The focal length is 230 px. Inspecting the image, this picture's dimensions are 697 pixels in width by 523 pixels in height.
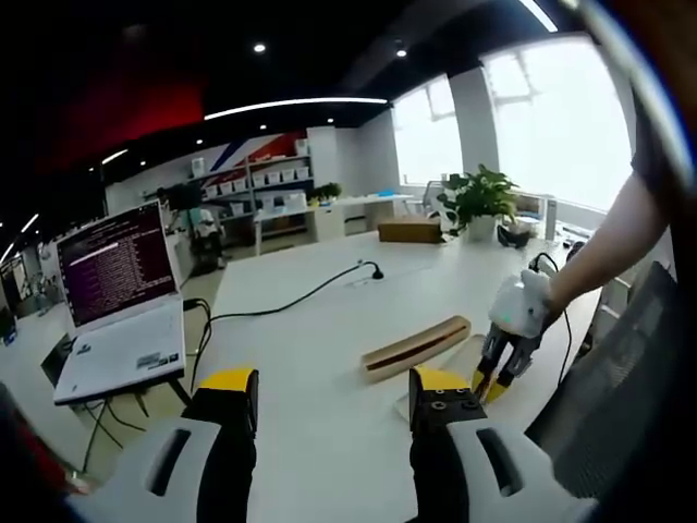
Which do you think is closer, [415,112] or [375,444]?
[375,444]

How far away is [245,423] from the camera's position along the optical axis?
6.5cm

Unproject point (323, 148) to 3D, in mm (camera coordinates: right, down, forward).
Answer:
(-476, -3053, 5486)

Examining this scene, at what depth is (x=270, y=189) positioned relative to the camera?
5.273m

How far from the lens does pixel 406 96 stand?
3554mm

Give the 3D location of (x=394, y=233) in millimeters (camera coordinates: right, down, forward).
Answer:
(252, -153, 1083)

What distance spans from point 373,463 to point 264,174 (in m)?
5.856

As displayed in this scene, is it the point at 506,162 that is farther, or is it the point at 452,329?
the point at 506,162

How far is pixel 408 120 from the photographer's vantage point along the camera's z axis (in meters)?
3.754

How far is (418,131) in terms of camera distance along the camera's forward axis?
11.898ft

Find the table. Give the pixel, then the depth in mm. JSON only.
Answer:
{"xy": [327, 327], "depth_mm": 519}

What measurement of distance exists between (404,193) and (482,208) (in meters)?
3.862

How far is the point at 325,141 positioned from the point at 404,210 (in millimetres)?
3540

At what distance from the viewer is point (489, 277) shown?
24.89 inches

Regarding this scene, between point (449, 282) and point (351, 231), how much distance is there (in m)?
4.310

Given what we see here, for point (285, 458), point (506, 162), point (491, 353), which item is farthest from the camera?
point (506, 162)

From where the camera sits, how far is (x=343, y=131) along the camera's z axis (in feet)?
18.368

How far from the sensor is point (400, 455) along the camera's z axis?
8.45 inches
